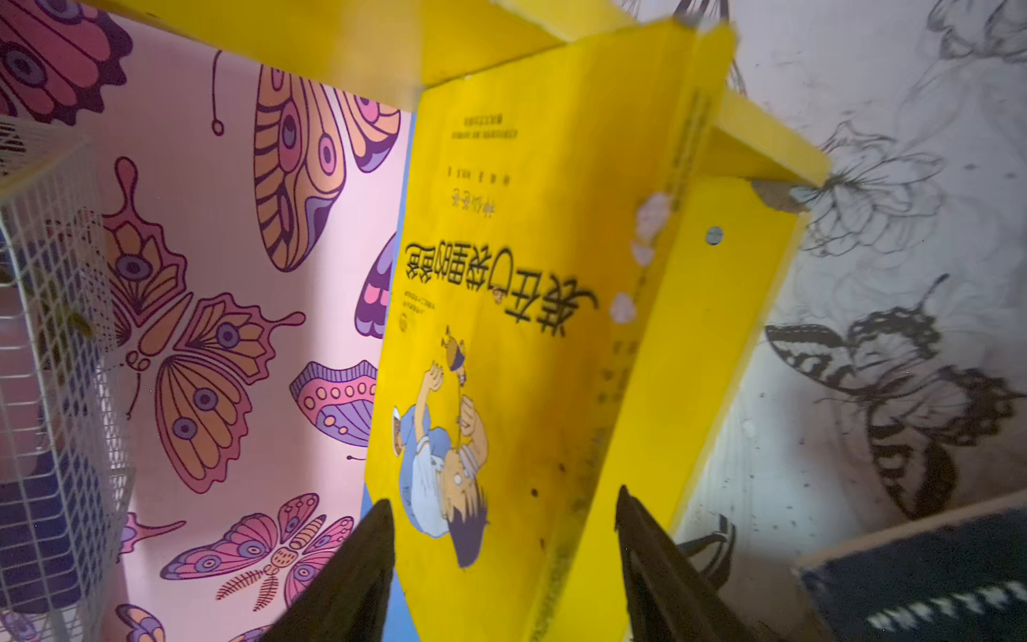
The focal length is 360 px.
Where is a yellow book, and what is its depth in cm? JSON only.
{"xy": [558, 143], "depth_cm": 9.2}
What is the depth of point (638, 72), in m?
0.074
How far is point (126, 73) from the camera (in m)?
0.246
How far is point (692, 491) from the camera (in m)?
0.219
